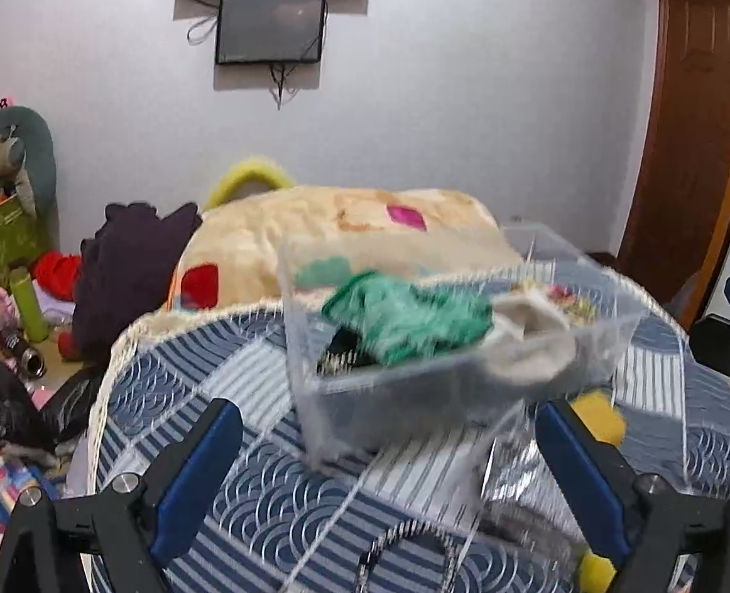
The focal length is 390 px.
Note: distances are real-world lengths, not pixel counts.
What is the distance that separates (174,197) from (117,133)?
37.8 centimetres

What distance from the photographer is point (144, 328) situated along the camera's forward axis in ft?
1.115

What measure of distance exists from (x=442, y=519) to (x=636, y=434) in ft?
0.529

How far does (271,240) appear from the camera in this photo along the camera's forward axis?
70.8cm

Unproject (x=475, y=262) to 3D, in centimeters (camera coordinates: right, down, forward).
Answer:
(10.8, -3.4, 36.6)

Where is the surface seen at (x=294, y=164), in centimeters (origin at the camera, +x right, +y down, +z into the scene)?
(-28.9, -53.2, 149.2)

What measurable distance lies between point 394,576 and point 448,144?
1.694 metres

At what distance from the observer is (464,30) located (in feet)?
4.390

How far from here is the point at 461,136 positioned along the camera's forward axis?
62.77 inches

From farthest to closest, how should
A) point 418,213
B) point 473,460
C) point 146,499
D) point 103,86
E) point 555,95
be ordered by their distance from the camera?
point 555,95 > point 103,86 > point 418,213 > point 473,460 > point 146,499

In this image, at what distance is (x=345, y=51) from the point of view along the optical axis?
1299 mm

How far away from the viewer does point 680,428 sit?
21.8 cm

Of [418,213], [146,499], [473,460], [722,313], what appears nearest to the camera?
[146,499]

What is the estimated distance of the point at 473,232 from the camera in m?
0.347

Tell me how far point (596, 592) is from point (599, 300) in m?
0.231

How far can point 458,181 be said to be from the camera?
67.21 inches

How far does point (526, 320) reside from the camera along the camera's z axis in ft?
0.836

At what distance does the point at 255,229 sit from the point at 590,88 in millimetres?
1924

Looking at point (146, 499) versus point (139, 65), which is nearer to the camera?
point (146, 499)

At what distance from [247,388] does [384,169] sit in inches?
57.63

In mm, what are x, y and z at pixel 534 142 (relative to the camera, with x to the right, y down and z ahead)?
(834, -771, 1690)

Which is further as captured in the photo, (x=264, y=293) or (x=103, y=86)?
(x=103, y=86)
